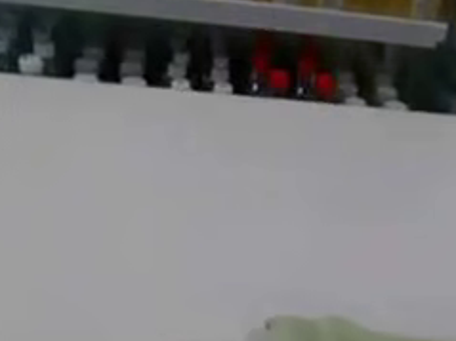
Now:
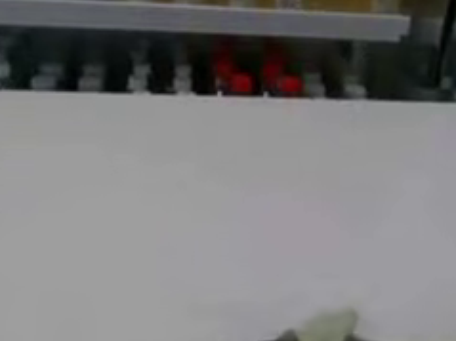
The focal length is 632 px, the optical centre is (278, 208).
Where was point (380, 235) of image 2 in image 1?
[429, 235]
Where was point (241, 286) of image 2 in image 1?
[305, 273]
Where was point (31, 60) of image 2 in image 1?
[74, 40]
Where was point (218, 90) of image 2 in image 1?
[254, 84]
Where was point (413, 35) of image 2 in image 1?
[449, 42]
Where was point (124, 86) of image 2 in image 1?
[164, 73]
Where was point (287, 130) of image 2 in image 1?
[340, 131]
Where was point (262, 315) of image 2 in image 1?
[325, 300]
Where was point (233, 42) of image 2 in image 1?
[271, 37]
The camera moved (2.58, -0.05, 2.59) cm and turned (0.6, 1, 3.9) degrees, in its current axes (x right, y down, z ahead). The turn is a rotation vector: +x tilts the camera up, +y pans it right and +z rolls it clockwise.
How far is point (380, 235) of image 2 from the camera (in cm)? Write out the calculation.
In image 1: (429, 235)
Lens distortion: small
Without the rotation = (429, 235) rotated by (-0.6, -1, -3.9) degrees = (419, 232)
Shift in x = 419 - 380 = 39 px
Pixels from centre = 419 - 278 = 141 px
Depth = (focal length × move right - pixels from centre × move ahead) / shift = (632 × 2.58 - 141 × 2.59) / 39 = (1630.56 - 365.19) / 39 = 1265.37 / 39 = 32.4 cm
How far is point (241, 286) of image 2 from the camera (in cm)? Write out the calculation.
In image 1: (305, 273)
Lens distortion: small
Without the rotation = (305, 273) rotated by (-0.6, -1, -3.9) degrees = (299, 278)
Shift in x = 299 - 241 = 58 px
Pixels from centre = 299 - 278 = 21 px
Depth = (focal length × move right - pixels from centre × move ahead) / shift = (632 × 2.58 - 21 × 2.59) / 58 = (1630.56 - 54.39) / 58 = 1576.17 / 58 = 27.2 cm
